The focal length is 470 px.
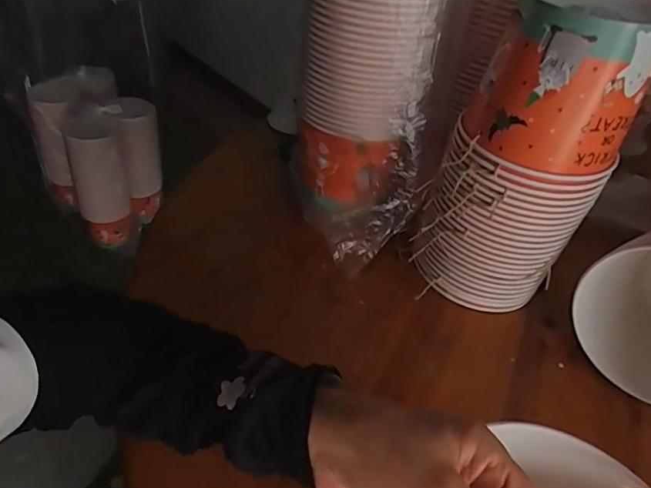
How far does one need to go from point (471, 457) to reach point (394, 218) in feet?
1.342

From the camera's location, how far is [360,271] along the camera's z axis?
1.967 ft

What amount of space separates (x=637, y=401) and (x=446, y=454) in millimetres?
410

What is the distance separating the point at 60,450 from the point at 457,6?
1.212 meters

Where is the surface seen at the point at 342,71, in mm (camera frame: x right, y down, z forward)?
(18, -196, 550)

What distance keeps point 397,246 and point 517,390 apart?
0.747ft

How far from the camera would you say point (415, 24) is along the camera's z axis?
482 mm

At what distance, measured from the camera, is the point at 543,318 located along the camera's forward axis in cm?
58.9

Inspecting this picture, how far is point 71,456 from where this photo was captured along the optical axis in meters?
1.076

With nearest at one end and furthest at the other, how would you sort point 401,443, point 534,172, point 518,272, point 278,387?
1. point 401,443
2. point 278,387
3. point 534,172
4. point 518,272

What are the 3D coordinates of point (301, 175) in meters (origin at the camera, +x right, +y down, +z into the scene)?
(-0.036, -0.099, 0.694)

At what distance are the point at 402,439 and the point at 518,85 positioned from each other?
358 mm

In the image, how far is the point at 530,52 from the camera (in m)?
0.431

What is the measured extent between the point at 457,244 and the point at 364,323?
0.141 meters

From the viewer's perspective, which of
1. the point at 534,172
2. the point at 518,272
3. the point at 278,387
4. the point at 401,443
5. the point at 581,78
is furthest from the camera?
the point at 518,272

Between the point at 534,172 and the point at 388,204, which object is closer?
the point at 534,172

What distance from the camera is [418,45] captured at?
1.639 feet

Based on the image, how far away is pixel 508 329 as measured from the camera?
563 millimetres

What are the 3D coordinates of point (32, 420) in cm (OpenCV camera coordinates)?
(-19.5, 11.8, 30.0)

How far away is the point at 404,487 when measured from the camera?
7.74 inches

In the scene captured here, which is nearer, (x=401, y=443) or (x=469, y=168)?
(x=401, y=443)

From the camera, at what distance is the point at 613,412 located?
19.51 inches

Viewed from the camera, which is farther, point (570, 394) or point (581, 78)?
point (570, 394)
